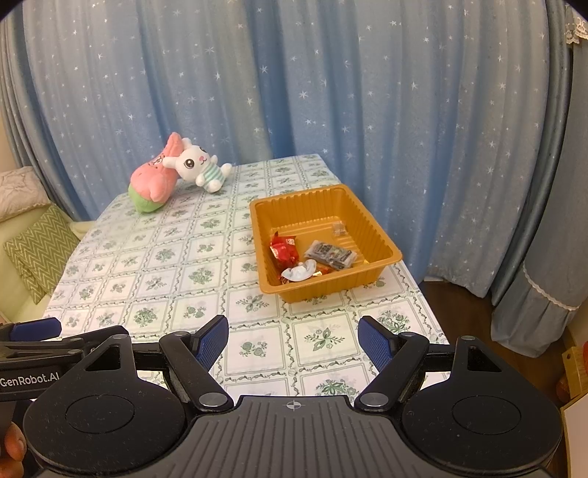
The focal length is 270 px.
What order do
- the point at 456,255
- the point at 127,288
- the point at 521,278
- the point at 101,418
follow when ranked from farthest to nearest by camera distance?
the point at 456,255 > the point at 521,278 > the point at 127,288 > the point at 101,418

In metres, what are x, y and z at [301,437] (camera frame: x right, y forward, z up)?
(0.002, 0.046, -0.036)

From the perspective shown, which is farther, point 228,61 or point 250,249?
point 228,61

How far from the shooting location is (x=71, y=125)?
36.53 inches

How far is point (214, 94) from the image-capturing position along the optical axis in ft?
2.787

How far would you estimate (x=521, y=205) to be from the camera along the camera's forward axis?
841 mm

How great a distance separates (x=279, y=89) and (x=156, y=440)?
1002 mm

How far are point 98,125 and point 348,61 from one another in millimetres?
1075

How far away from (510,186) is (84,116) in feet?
6.218

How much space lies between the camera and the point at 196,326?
407 mm

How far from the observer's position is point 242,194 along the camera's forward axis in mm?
724

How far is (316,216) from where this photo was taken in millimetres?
590

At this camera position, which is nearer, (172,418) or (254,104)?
(172,418)

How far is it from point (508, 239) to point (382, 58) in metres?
0.917

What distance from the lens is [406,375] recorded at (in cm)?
6.7

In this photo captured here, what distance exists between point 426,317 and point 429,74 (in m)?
0.764

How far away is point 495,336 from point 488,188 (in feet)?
2.308

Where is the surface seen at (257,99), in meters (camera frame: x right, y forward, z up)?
(-0.114, 0.778, 0.497)

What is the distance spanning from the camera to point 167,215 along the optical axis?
0.696m

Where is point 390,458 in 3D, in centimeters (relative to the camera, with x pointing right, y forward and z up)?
(1.8, 3.8, -3.8)

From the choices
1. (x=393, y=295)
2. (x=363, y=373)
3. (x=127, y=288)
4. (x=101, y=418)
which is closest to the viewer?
(x=101, y=418)

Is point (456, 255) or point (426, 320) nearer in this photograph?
point (426, 320)

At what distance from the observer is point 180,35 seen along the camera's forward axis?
2.244 feet
